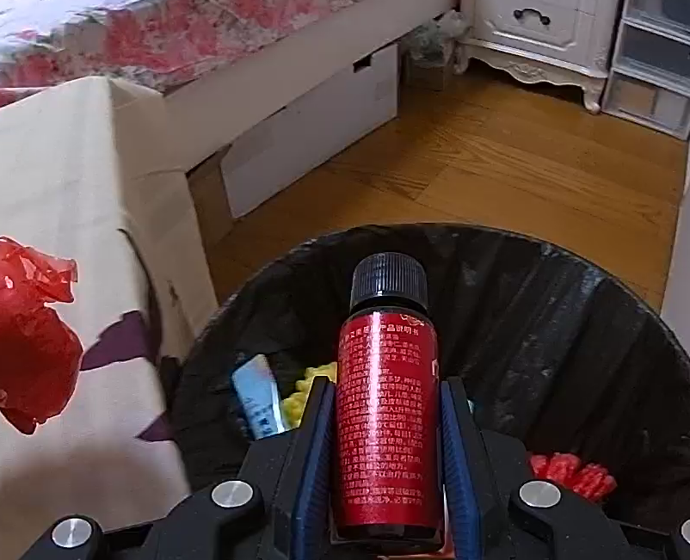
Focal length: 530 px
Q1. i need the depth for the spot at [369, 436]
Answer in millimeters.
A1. 103

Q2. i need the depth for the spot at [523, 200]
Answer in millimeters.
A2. 1238

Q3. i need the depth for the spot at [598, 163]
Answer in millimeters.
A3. 1347

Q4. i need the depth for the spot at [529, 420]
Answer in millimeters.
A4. 286

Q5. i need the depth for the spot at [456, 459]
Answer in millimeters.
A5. 89

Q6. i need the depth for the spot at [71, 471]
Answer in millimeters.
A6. 150

